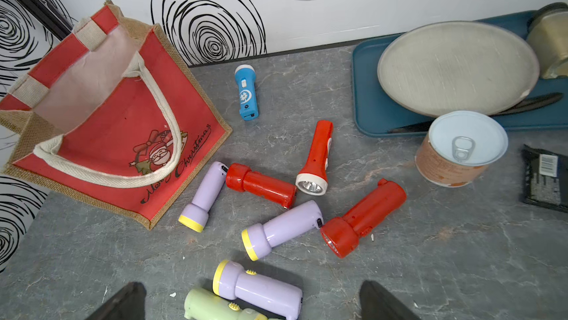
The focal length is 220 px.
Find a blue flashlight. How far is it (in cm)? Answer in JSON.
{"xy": [245, 73], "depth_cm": 49.1}
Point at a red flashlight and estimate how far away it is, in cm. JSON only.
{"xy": [343, 231], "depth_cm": 29.2}
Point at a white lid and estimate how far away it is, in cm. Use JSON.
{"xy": [473, 126], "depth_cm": 27.7}
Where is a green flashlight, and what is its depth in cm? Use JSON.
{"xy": [219, 314], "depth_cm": 29.9}
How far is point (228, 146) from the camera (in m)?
0.47
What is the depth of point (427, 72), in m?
0.38
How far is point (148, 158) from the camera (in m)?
0.35
